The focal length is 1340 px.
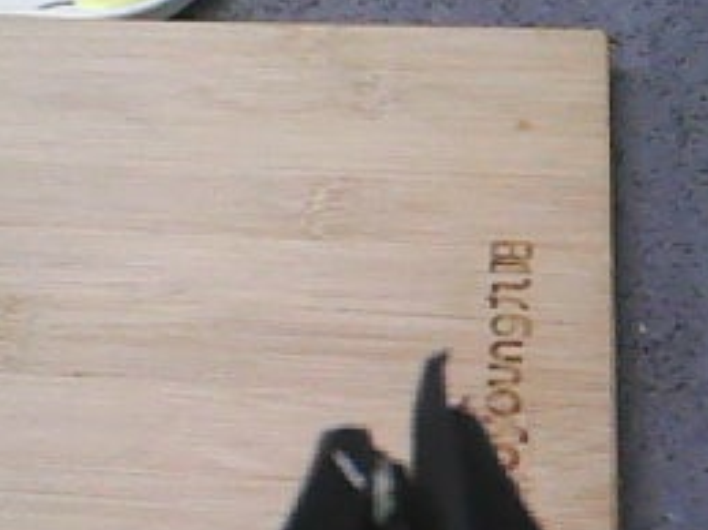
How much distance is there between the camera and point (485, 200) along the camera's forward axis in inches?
13.23

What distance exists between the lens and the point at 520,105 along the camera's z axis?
35.8cm

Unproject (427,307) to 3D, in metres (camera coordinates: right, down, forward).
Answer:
(0.017, 0.010, 0.314)

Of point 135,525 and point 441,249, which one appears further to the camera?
point 441,249

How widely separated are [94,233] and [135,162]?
0.086 feet

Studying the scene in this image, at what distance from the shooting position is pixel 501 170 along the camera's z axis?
342mm

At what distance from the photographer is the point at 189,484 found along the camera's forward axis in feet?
0.94

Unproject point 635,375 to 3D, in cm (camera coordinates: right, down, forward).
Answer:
(6.6, 2.6, 31.6)

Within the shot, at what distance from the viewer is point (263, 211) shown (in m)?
0.34

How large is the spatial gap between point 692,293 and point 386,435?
0.301 feet

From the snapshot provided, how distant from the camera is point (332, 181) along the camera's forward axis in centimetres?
34.5

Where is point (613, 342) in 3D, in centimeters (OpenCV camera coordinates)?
(6.2, 1.8, 32.3)

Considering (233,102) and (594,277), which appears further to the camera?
(233,102)

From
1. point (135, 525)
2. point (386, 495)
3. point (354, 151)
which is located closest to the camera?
point (386, 495)

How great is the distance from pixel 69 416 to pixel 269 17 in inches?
6.52

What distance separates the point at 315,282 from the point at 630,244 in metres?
0.08

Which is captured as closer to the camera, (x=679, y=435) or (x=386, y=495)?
(x=386, y=495)

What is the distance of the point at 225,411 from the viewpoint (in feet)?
0.98

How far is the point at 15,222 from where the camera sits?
34.3cm

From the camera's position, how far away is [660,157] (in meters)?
0.36

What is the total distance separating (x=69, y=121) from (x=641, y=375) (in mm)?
166

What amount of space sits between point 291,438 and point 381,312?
0.04 m

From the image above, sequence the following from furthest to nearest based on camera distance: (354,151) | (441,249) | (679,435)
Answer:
(354,151)
(441,249)
(679,435)
